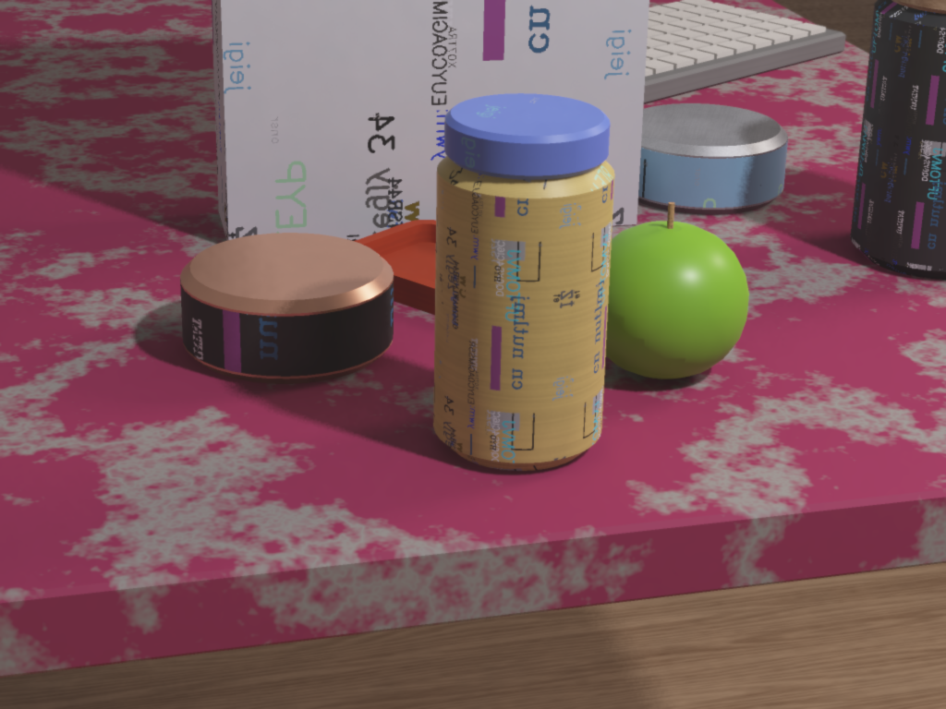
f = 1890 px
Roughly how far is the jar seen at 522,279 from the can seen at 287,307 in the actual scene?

122 millimetres.

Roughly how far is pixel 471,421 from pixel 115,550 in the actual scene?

131 millimetres.

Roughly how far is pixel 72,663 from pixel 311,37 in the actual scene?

347 millimetres.

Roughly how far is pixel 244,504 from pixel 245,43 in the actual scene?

274 millimetres.

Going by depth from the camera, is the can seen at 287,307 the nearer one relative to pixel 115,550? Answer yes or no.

No.

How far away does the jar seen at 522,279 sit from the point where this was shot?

633 millimetres.

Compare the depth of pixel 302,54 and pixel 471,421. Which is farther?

Pixel 302,54.

